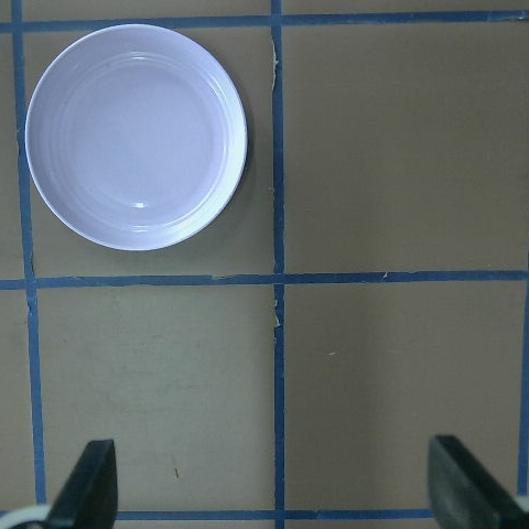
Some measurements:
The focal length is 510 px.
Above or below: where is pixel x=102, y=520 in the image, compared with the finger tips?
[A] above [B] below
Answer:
[B] below
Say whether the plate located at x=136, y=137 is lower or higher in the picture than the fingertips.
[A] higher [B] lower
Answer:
[A] higher
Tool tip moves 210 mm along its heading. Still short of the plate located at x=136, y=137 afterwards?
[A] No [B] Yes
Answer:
[B] Yes
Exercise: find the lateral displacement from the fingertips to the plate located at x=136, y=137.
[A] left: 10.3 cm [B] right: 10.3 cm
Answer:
[A] left: 10.3 cm
